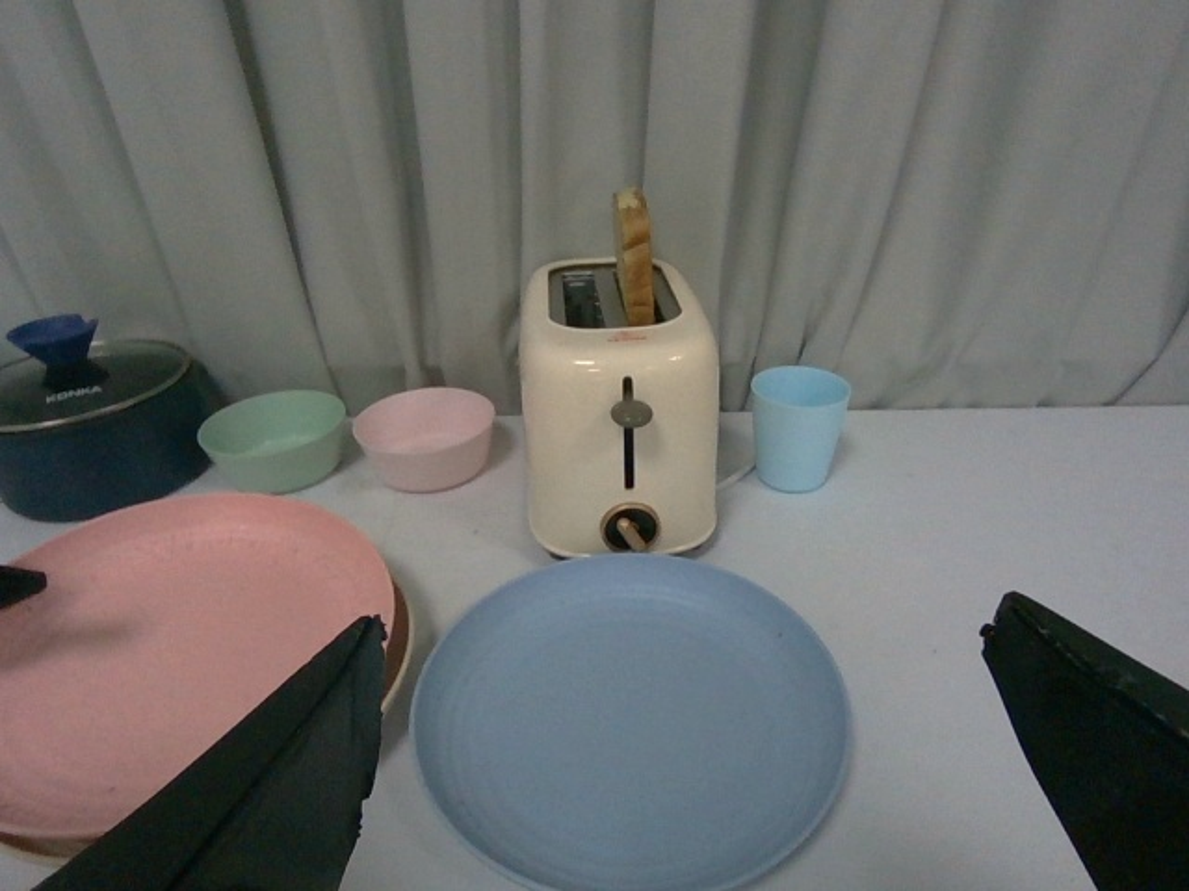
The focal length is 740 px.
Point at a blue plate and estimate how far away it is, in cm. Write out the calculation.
Position in the image: (634, 724)
Edges: (411, 722), (849, 722)
Apparent span = 849 − 411 = 438 px
Real span ≈ 22.1 cm
Distance from the camera = focal length × real span / apparent span = 740 × 22.1 / 438 = 37.3 cm
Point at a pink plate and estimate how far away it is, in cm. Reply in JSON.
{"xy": [177, 648], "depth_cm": 44.6}
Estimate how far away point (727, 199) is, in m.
0.567
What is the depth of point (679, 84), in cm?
52.7
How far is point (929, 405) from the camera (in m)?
0.704
